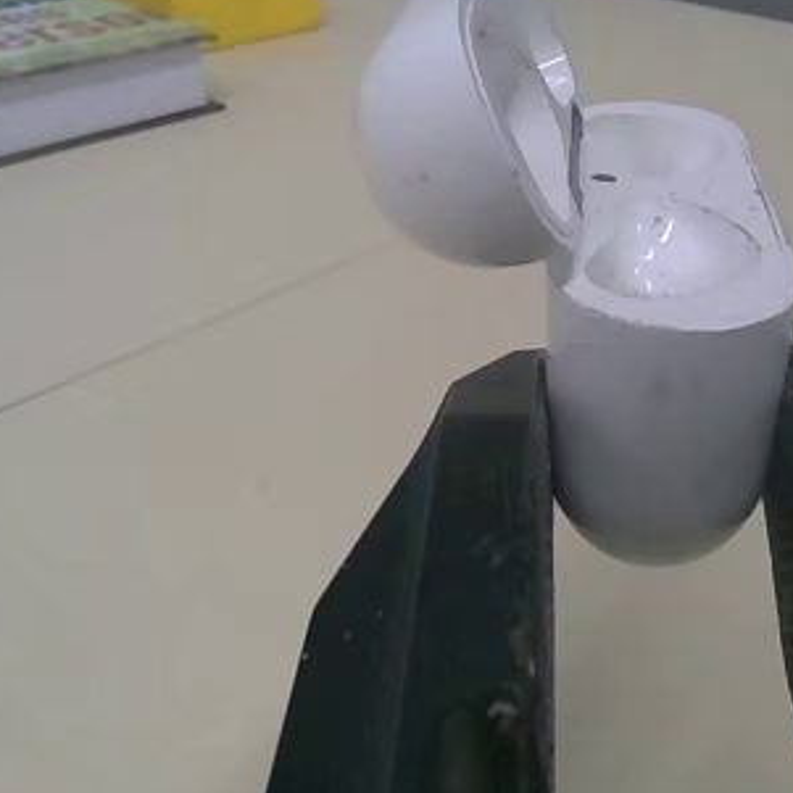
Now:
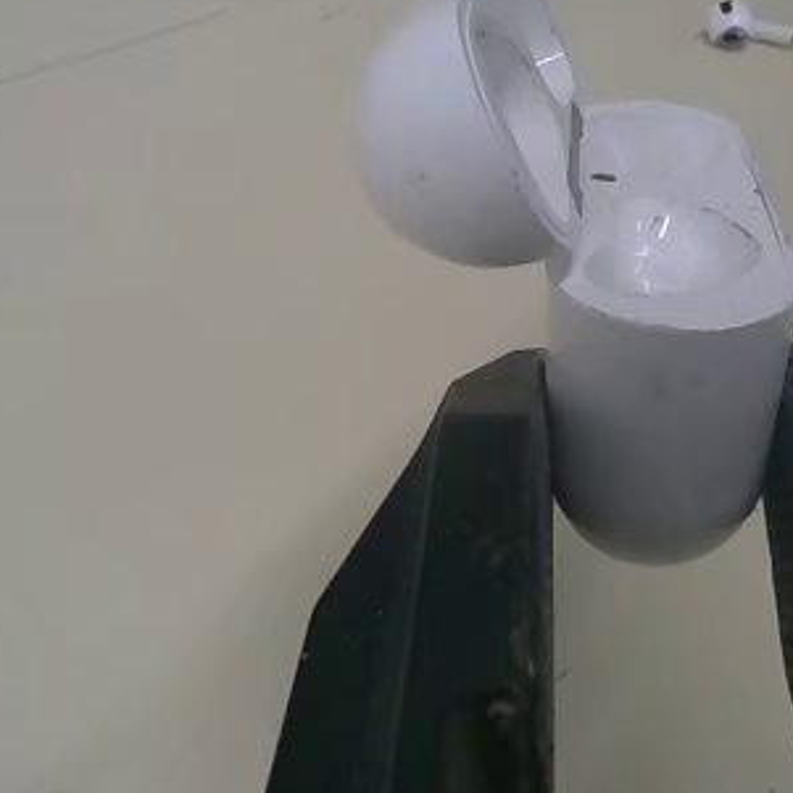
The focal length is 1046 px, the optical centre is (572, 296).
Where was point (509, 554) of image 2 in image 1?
on the gripper
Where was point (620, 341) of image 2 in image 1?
moved
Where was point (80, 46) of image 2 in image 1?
[228, 299]
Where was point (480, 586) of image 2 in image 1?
on the gripper
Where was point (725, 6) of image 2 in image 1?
out of view
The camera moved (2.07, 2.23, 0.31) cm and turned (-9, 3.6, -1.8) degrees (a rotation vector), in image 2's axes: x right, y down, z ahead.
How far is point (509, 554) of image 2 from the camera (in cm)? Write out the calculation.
Match in image 1: it moves with the camera, so can't triangulate
Depth ≈ 6.7 cm
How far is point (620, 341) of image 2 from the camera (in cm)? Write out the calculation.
Match in image 1: it moved, so can't triangulate
Depth ≈ 7.8 cm
